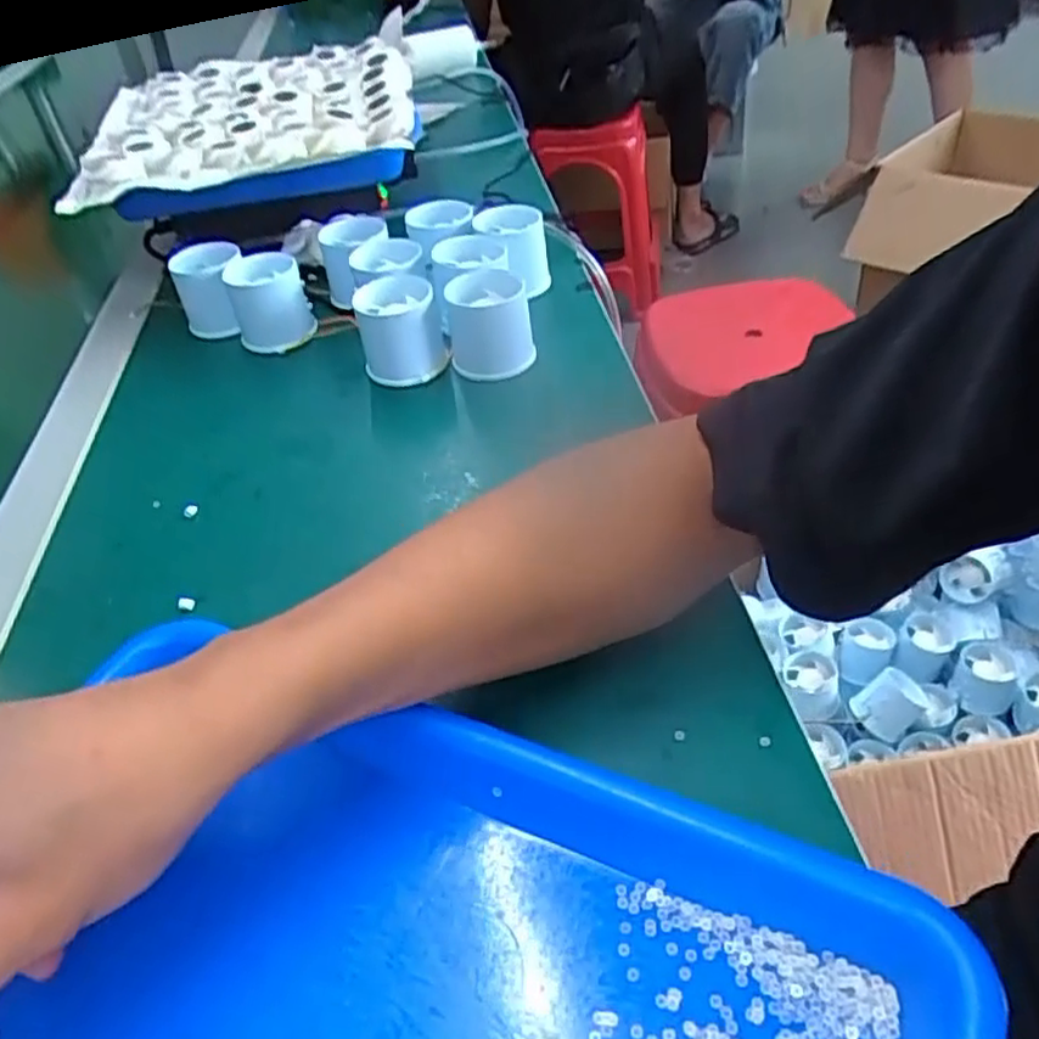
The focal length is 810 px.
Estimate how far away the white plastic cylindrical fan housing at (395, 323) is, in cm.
54.3
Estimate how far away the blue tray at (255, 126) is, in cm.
73.5
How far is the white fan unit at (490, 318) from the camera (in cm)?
53.5
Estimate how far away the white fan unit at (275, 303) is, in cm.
59.7
